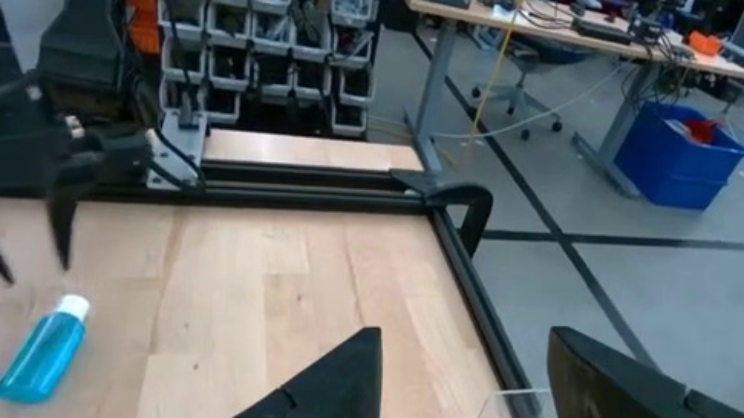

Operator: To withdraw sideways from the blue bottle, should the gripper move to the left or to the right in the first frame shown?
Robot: right
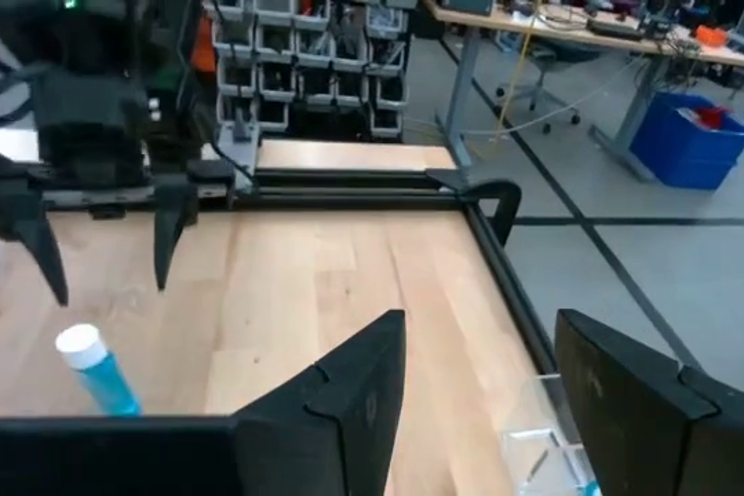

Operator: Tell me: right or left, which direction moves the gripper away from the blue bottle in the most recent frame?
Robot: right
